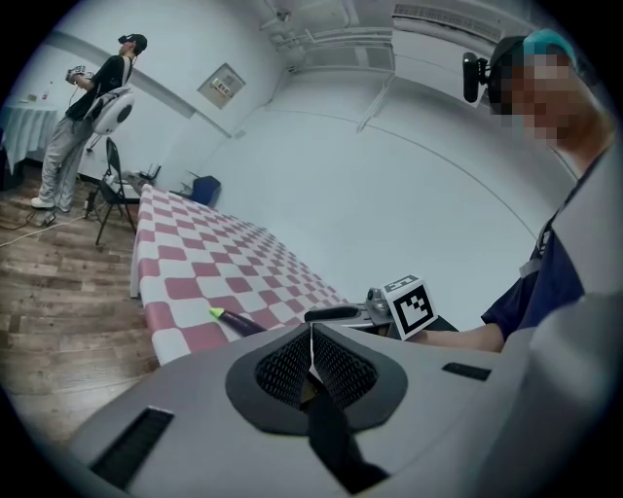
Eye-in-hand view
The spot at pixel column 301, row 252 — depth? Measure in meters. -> 1.174 meters
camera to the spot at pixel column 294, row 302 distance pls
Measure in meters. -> 0.556 meters
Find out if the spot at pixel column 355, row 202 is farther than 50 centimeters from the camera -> Yes
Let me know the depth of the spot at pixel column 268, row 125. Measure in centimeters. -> 145.4 centimeters
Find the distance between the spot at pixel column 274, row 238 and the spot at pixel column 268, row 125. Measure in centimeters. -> 147.2 centimeters
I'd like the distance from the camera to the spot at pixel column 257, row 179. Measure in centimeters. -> 141.8 centimeters
